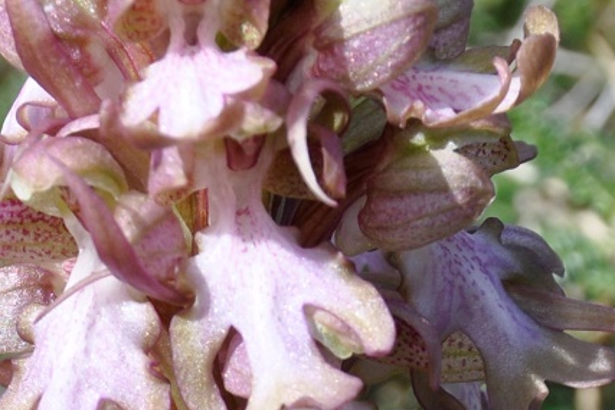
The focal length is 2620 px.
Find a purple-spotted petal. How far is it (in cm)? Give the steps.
Position in the image: (512, 320)
Edges: (428, 246), (588, 386)
Size in the image = sqrt((588 - 428)**2 + (386 - 246)**2) = 213 px
Actual size ~ 1.7 cm
Distance from the camera = focal length * actual size / size in the image = 2620 * 1.7 / 213 = 20.9 cm
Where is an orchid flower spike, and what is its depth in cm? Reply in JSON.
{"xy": [257, 406], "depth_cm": 19.1}
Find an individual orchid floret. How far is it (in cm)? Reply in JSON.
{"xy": [267, 318], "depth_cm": 19.4}
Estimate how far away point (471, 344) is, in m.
0.207
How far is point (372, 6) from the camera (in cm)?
19.5
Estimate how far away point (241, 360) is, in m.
0.195
